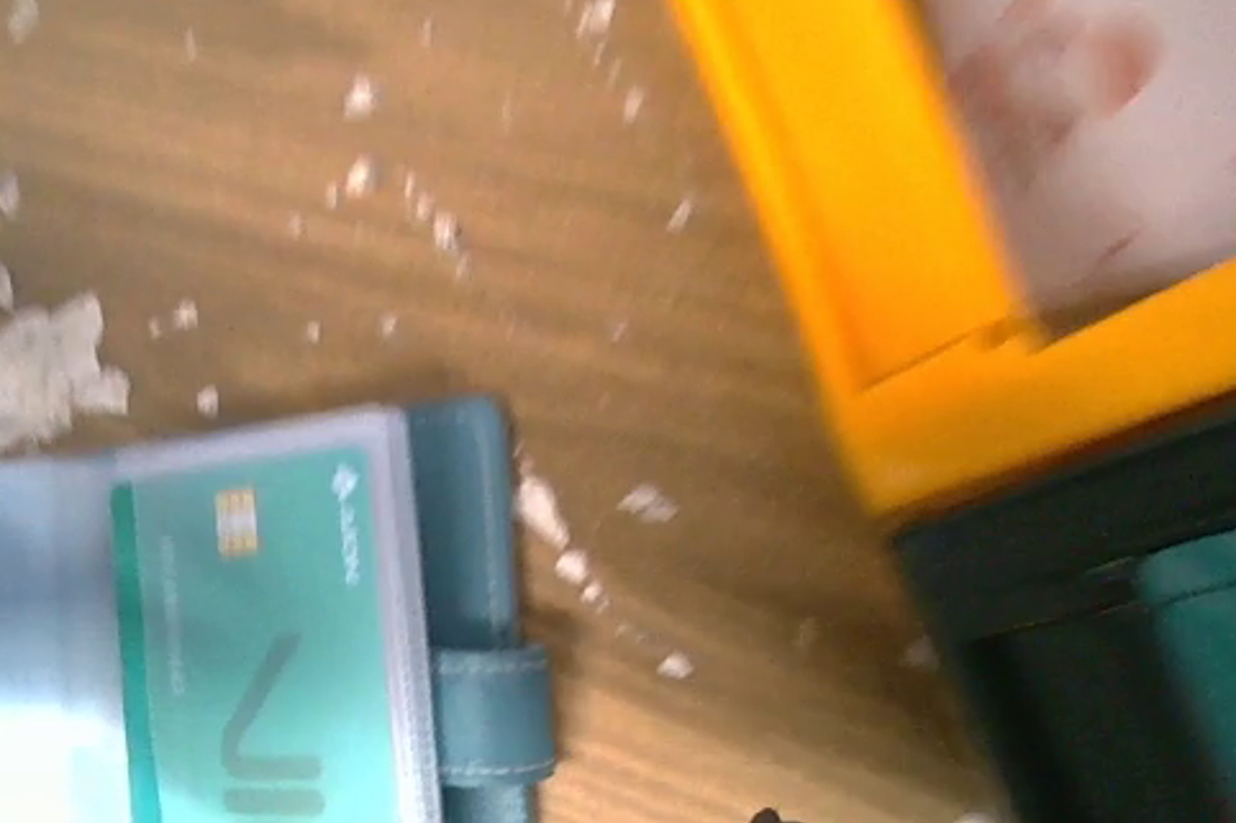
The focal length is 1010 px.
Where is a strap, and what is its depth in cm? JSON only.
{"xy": [491, 696], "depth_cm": 15.7}
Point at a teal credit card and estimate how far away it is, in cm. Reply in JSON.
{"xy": [280, 742], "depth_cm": 16.5}
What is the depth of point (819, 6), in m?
0.12
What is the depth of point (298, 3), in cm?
19.0
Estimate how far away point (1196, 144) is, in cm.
13.0
